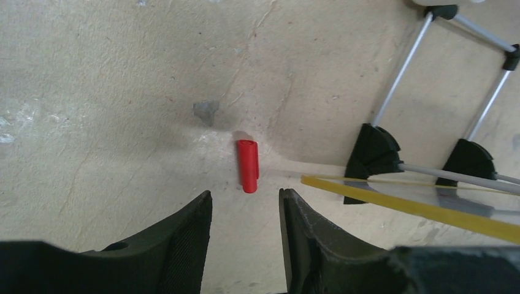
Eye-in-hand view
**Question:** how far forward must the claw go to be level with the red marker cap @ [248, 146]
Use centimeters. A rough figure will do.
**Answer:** 4 centimeters or so.

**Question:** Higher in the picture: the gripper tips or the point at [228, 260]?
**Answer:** The gripper tips are higher in the picture.

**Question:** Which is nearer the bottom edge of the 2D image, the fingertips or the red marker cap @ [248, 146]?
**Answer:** The fingertips are closer to the bottom edge than the red marker cap @ [248, 146].

